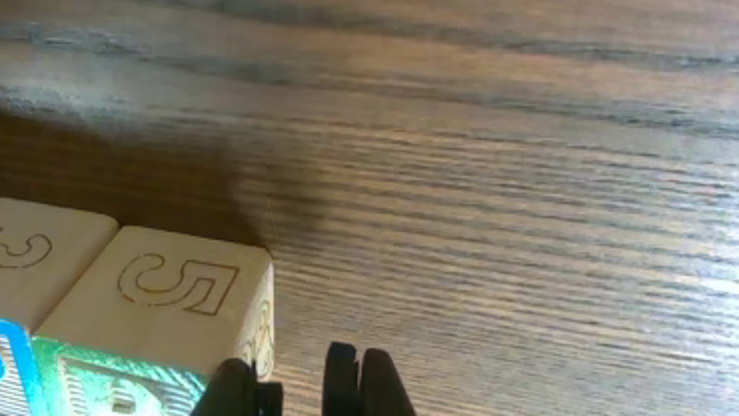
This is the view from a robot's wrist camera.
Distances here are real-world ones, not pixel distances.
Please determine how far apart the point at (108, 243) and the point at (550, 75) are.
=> They're about 7.8 cm apart.
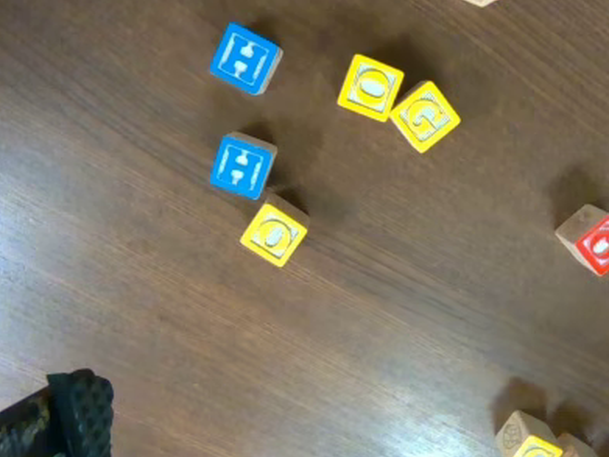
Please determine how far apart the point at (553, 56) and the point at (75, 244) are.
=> They're about 33.3 cm apart.
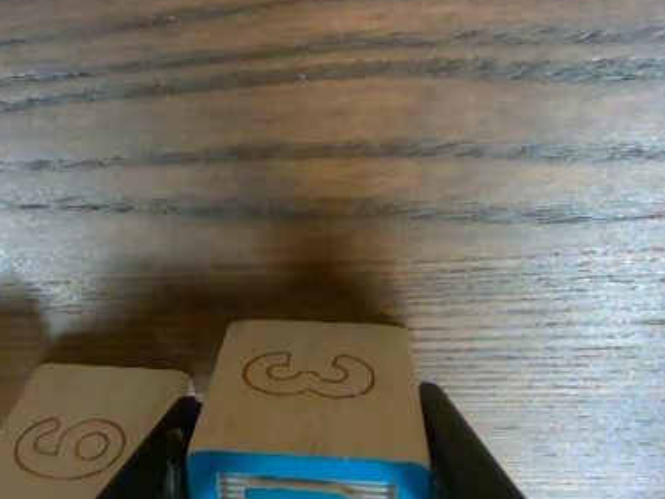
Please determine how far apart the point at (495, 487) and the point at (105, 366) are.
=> They're about 7.2 cm apart.
